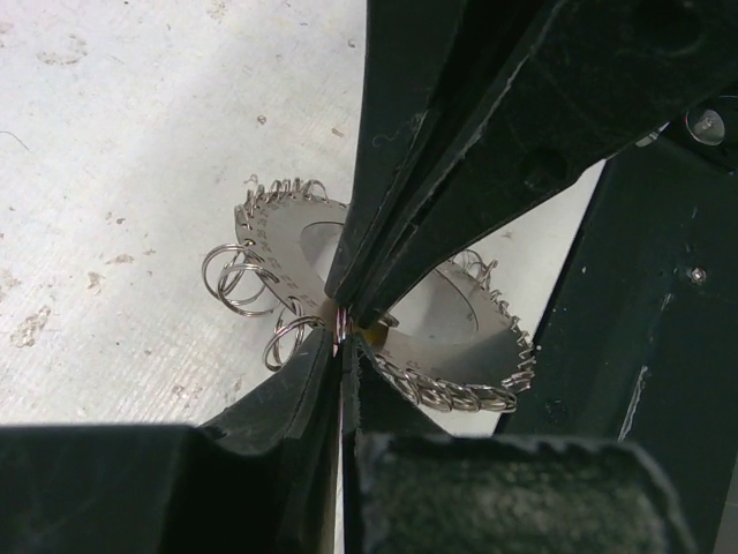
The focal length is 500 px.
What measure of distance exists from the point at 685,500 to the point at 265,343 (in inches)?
9.65

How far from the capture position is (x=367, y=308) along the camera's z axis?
140 millimetres

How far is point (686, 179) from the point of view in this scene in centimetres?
33.2

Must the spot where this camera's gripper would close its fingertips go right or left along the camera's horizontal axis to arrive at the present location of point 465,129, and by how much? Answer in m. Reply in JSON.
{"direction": "right", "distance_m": 0.027}

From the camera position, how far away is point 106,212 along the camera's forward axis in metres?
0.251

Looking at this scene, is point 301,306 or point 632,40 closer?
point 632,40

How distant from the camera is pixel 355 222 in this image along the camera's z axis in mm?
123

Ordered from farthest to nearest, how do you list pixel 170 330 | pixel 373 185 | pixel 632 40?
pixel 170 330 → pixel 373 185 → pixel 632 40

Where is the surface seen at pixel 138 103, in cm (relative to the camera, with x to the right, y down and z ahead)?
(-12.6, -9.5, 26.9)

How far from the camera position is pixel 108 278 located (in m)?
0.243

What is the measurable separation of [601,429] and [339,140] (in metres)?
0.219

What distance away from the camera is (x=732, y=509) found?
0.280m

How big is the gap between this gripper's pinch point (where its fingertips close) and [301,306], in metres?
0.019

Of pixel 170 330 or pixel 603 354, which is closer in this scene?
pixel 170 330

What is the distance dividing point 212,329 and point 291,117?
12.8 cm

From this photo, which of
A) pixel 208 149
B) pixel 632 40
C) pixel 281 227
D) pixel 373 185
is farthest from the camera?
pixel 208 149

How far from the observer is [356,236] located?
12.6cm

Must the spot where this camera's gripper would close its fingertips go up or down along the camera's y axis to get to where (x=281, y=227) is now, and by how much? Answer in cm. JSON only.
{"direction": "up", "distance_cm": 3.8}

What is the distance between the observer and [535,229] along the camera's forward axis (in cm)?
30.1

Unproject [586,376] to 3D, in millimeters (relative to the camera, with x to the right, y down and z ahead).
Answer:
(122, 56, 282)

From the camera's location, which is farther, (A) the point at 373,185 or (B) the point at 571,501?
(A) the point at 373,185

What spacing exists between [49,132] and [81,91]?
0.094 feet

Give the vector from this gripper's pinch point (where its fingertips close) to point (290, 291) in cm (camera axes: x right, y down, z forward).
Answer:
(-1.7, -1.4, 1.5)

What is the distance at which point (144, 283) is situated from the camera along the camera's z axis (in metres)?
0.246

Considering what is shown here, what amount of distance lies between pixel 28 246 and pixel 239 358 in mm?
117

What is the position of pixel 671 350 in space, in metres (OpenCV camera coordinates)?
(0.179, 0.043, 0.297)

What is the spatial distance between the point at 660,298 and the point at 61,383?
331mm
